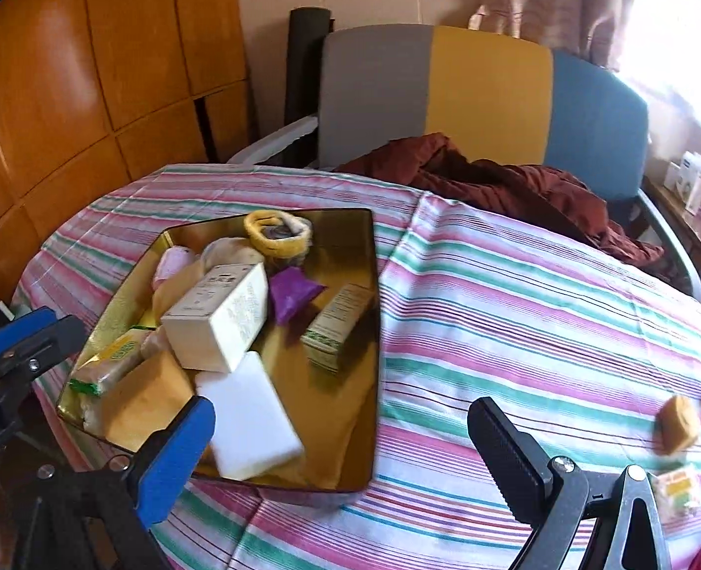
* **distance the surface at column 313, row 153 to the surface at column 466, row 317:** 95.4 centimetres
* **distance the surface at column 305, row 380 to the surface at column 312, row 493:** 11.5 centimetres
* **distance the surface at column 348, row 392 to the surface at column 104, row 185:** 101.5 centimetres
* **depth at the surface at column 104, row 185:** 70.9 centimetres
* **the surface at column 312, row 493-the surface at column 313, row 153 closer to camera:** the surface at column 312, row 493
